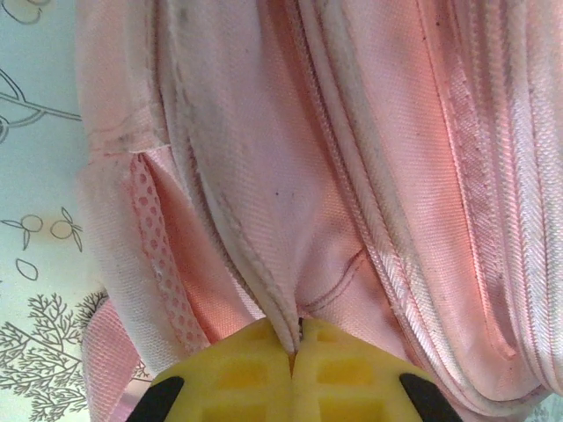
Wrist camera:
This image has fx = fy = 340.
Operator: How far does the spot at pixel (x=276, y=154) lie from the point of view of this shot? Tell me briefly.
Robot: Roughly 11.2 cm.
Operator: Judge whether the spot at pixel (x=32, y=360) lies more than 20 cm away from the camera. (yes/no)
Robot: no
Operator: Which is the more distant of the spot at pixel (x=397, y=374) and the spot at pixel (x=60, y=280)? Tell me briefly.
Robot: That's the spot at pixel (x=60, y=280).
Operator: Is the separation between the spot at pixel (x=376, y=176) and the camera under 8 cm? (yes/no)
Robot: no
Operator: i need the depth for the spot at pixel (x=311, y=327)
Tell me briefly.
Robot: 8.3 cm.
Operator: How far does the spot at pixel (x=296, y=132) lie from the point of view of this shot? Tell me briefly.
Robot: Roughly 11.9 cm from the viewpoint.
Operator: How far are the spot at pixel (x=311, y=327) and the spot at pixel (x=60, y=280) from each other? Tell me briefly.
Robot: Close to 10.0 cm.
